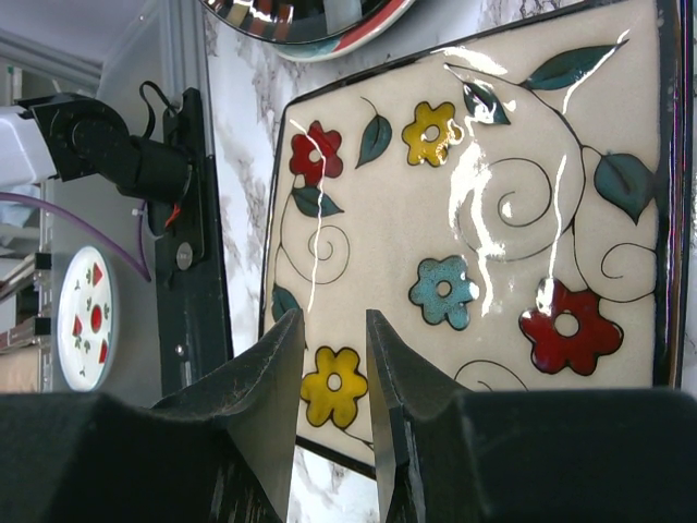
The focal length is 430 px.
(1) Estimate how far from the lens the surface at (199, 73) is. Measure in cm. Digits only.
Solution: 48.2
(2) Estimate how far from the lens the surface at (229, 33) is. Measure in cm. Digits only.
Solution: 44.8
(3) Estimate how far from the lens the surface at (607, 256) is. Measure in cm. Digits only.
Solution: 15.8
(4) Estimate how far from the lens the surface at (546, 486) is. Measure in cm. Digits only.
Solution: 3.0
